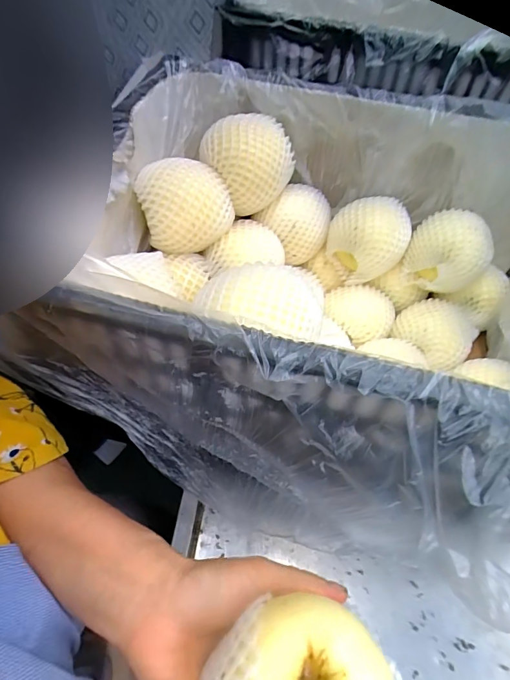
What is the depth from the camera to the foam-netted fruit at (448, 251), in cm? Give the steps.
Edges: (404, 253), (494, 253)
Physical span across the line of sight ≈ 10.1 cm
Span in pixels = 494 − 404 = 90 px
Focal length ≈ 390 px
Depth = focal length × physical span / span in pixels = 390 × 10.1 / 90 = 43.8 cm
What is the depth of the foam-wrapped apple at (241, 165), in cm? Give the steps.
Edges: (218, 120), (272, 202)
Physical span across the line of sight ≈ 10.6 cm
Span in pixels = √((272 − 218)² + (202 − 120)²) = 98 px
Depth = focal length × physical span / span in pixels = 390 × 10.6 / 98 = 42.2 cm
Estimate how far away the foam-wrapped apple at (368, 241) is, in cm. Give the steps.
Edges: (365, 197), (365, 283)
Physical span across the line of sight ≈ 10.1 cm
Span in pixels = 283 − 197 = 86 px
Depth = focal length × physical span / span in pixels = 390 × 10.1 / 86 = 45.8 cm
